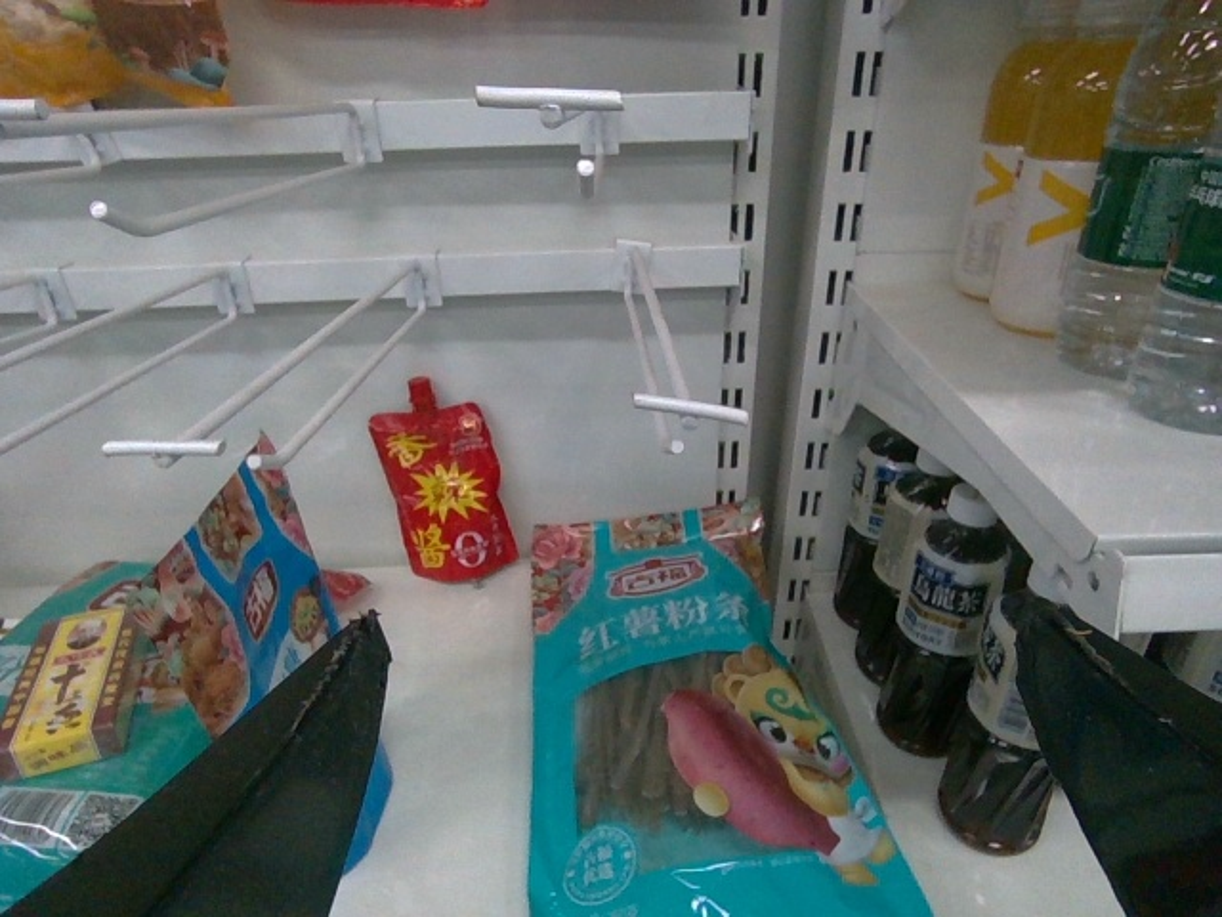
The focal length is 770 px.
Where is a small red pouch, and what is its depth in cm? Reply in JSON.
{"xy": [447, 503], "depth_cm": 63.1}
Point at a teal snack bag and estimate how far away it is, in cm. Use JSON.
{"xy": [705, 765], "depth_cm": 43.3}
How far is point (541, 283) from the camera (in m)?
0.539
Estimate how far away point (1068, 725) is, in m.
0.090
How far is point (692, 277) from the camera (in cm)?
55.1
